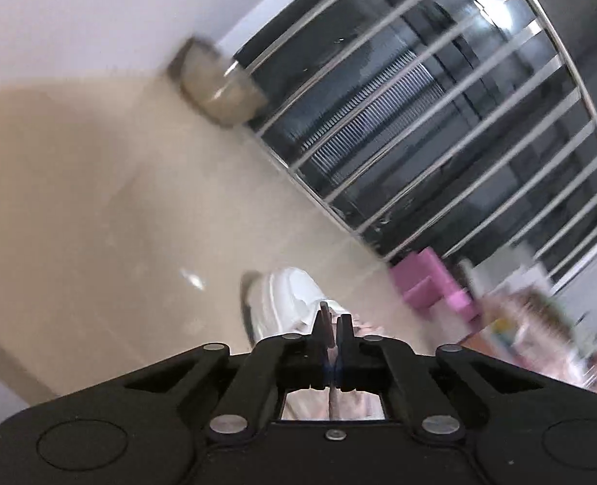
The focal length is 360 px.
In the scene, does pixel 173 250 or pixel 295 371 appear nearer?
pixel 295 371

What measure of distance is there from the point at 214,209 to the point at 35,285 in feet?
0.927

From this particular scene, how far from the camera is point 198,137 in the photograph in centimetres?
57.3

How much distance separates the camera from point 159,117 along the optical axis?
0.492 m

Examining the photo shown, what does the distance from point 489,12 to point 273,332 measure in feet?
3.306

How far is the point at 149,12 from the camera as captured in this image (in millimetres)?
377

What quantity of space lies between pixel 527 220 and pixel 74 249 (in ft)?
3.930

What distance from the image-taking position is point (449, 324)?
32.87 inches

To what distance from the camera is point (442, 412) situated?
0.198 ft

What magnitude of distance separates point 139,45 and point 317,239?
478 mm

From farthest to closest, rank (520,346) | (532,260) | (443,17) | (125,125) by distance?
(532,260) > (443,17) > (520,346) > (125,125)

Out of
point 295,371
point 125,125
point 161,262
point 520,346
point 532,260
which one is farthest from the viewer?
point 532,260

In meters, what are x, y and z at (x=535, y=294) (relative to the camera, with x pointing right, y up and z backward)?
(0.583, -0.136, -0.741)

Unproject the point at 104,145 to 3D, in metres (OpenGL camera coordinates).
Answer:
(-0.207, 0.099, -0.330)

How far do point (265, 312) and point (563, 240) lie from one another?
120.0 centimetres

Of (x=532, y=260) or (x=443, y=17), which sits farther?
(x=532, y=260)

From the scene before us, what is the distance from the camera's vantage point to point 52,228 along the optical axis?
212mm

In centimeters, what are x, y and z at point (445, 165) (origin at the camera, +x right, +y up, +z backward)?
(42.8, 22.7, -97.5)

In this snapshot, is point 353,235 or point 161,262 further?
point 353,235

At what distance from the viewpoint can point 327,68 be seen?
796 mm

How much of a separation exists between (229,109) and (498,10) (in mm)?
806

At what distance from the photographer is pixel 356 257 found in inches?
33.79

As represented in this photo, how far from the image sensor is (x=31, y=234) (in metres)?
0.192
